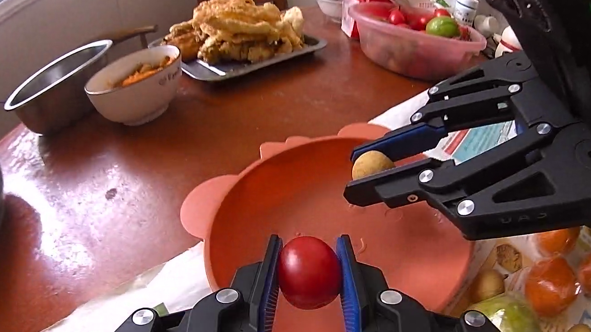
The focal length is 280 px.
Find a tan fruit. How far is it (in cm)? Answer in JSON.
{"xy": [370, 166], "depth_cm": 15.1}
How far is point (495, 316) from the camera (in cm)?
9.4
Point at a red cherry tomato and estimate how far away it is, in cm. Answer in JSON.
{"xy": [309, 273], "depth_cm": 9.8}
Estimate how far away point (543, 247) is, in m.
0.152
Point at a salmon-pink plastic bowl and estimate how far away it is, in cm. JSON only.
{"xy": [263, 224], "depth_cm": 16.4}
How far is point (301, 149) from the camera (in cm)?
18.8
